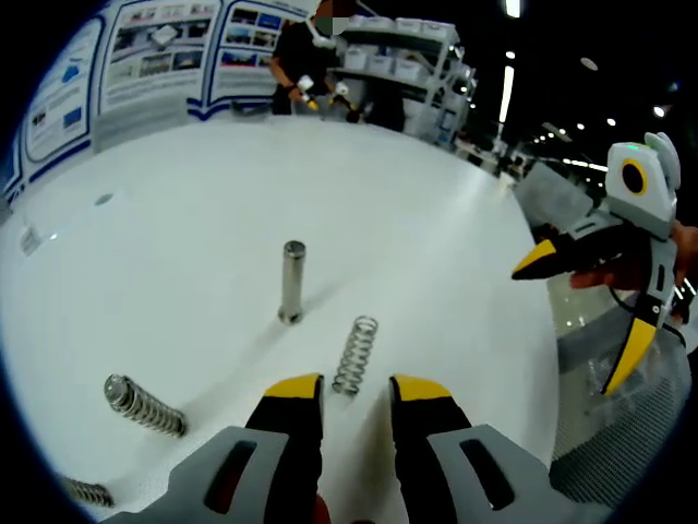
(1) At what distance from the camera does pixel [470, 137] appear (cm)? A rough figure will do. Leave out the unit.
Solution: 434
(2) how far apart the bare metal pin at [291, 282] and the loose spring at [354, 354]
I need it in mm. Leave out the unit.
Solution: 57
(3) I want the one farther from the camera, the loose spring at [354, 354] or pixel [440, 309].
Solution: pixel [440, 309]
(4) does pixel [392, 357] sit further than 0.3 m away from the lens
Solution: no
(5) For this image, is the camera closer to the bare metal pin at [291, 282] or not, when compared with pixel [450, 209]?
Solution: yes
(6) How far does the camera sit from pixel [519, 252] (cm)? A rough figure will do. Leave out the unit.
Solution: 34
